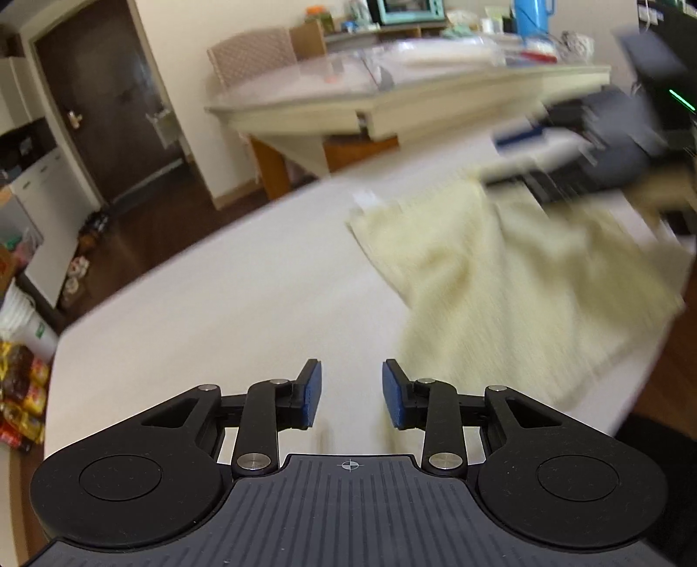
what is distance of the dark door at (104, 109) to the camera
The dark door at (104, 109) lies at roughly 202.8 centimeters from the camera.
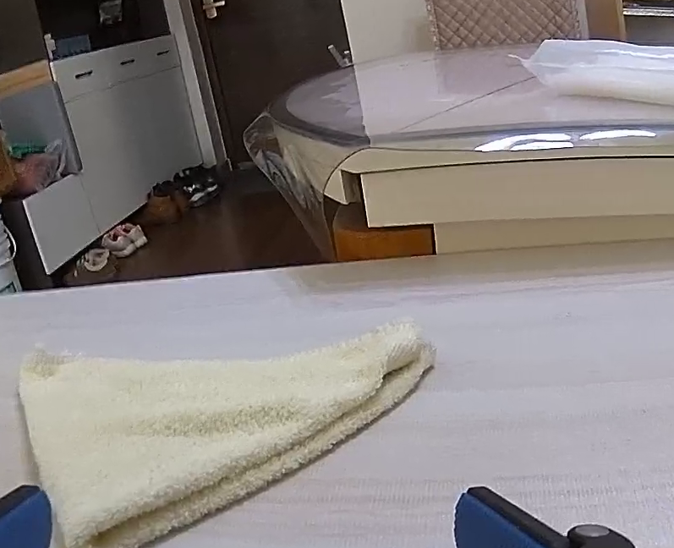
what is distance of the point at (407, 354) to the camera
The point at (407, 354) lies at roughly 31.2 centimeters from the camera.
